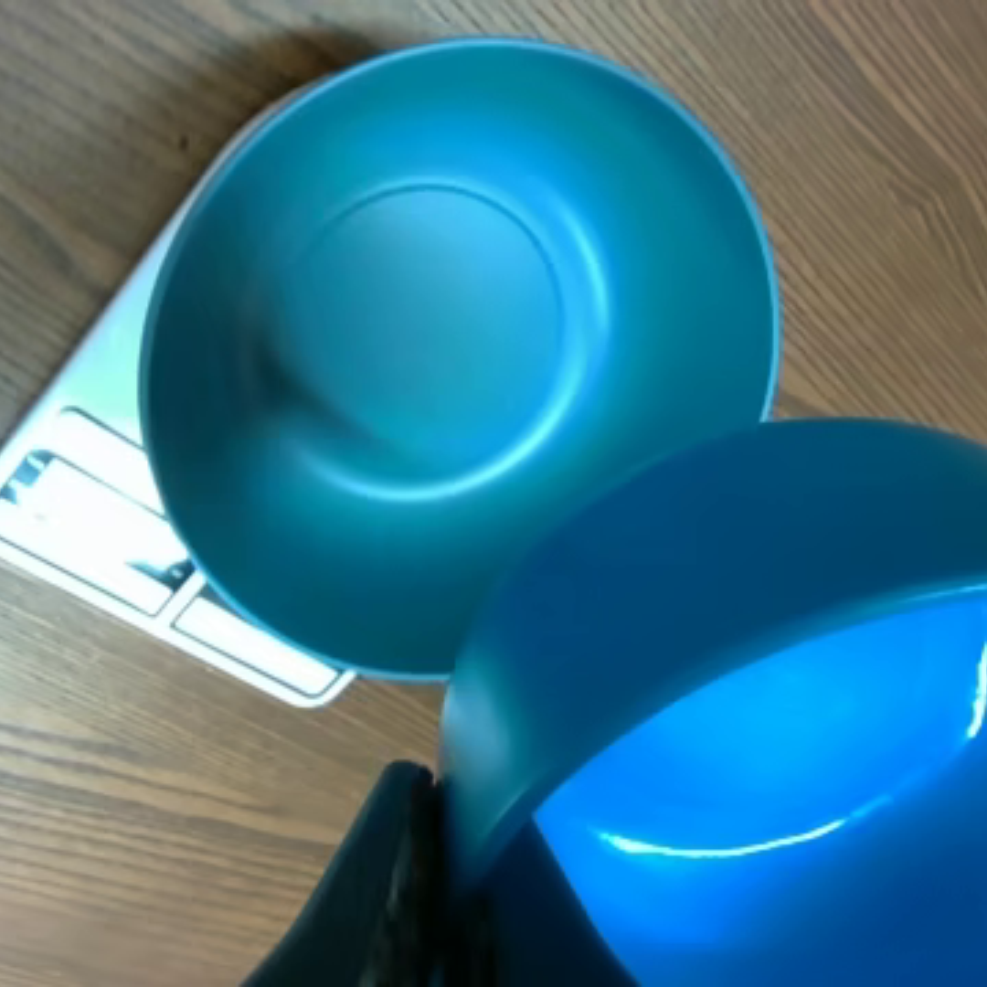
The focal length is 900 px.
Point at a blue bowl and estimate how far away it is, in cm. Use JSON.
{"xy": [464, 311], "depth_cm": 28.2}
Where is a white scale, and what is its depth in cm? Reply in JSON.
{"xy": [61, 505], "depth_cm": 29.1}
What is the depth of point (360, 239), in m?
0.264
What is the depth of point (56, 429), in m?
0.277
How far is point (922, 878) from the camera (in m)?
0.117
